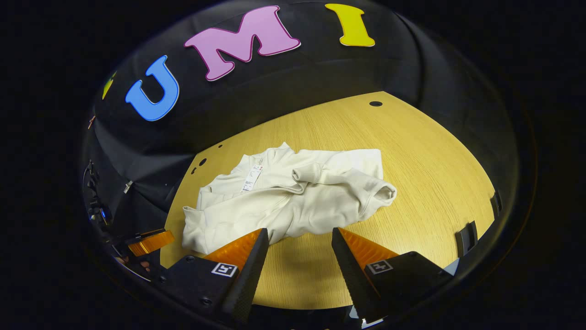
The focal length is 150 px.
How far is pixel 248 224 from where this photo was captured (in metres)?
0.275

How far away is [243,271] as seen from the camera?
0.069m

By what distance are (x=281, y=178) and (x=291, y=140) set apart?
183mm

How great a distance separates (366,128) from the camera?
407mm

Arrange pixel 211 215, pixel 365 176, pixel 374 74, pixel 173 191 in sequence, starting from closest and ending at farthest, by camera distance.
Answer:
1. pixel 365 176
2. pixel 211 215
3. pixel 374 74
4. pixel 173 191

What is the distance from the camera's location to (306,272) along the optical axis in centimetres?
19.1

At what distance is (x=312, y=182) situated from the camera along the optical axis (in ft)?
0.911

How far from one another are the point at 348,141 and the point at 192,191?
2.049ft

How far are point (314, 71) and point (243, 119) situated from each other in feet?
1.189

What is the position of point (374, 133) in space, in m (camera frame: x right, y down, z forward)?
(0.238, -0.118, 0.377)

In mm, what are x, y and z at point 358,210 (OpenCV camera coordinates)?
(106, 76, 215)

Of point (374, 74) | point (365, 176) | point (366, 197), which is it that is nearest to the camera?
point (366, 197)

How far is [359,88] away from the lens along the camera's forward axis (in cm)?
50.7

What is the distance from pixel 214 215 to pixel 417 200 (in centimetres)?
45.5

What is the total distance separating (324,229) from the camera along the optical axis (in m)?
0.231

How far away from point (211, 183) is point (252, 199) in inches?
10.41

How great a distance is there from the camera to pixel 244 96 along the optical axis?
0.459 metres

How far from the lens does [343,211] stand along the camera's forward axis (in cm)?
22.7

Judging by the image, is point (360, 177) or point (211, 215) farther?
point (211, 215)

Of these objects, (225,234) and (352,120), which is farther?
(352,120)

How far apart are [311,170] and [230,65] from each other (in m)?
0.451

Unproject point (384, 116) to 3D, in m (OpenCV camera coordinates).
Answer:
(0.320, -0.211, 0.416)

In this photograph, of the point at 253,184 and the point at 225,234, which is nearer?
the point at 225,234
